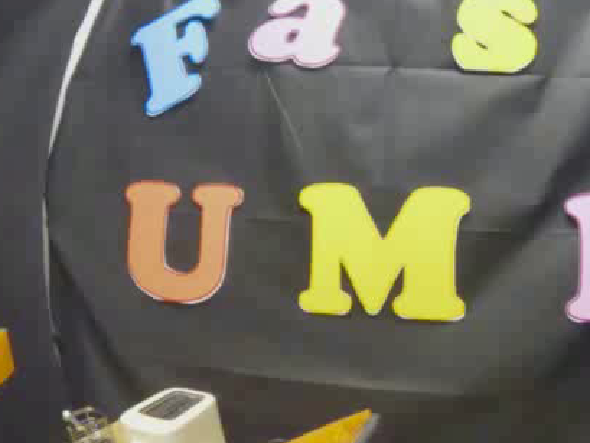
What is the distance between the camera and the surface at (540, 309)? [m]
Approx. 0.839 metres
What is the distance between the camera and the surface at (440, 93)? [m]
Approx. 0.978 metres
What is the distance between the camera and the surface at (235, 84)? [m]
Approx. 1.134 metres
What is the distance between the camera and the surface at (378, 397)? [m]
Approx. 0.937 metres
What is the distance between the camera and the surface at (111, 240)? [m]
Approx. 1.065 metres
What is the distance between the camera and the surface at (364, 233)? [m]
Approx. 0.994 metres
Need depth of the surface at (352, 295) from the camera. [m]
Approx. 0.993 metres
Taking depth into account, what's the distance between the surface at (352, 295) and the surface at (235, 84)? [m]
Approx. 0.648 metres
